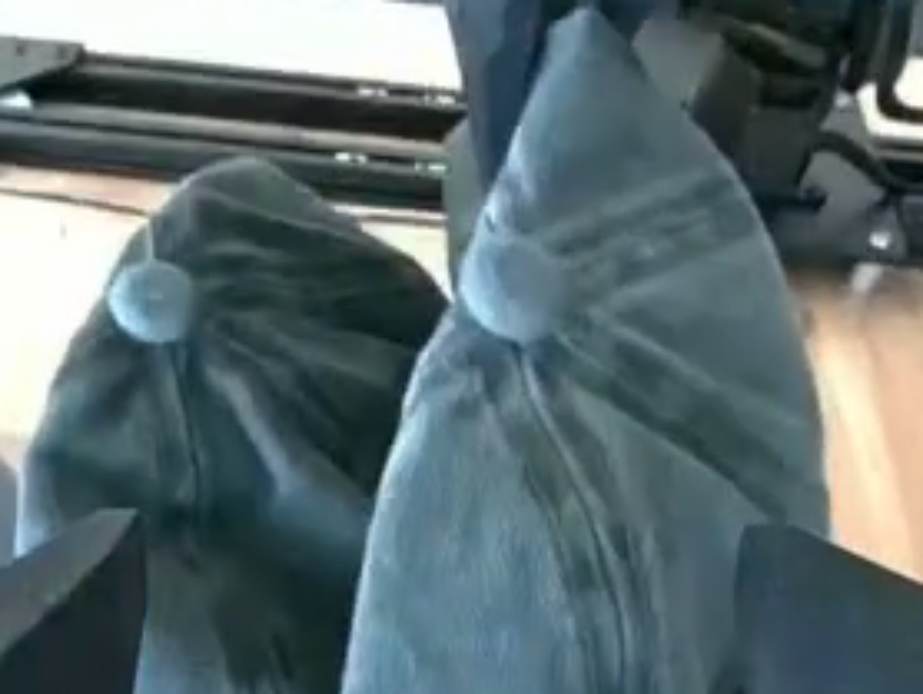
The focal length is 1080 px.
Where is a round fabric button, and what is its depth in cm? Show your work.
Location: (151, 297)
Opposite edges: (107, 302), (194, 302)
Apparent size = 194 - 107 = 87 px
Physical size: about 1.6 cm
Depth = focal length * physical size / apparent size = 1080 * 1.6 / 87 = 19.9 cm
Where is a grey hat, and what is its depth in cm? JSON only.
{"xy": [217, 423], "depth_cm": 19.5}
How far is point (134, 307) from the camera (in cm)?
19.7
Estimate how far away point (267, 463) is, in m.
0.193
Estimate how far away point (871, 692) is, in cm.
8.3
